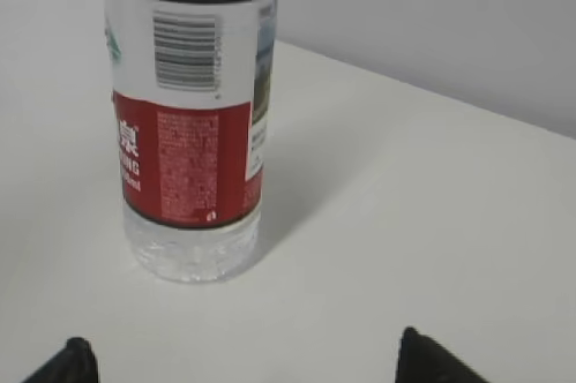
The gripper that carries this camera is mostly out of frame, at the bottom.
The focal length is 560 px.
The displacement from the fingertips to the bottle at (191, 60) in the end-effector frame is 0.7 in to the left, 2.1 in up and 3.8 in forward.
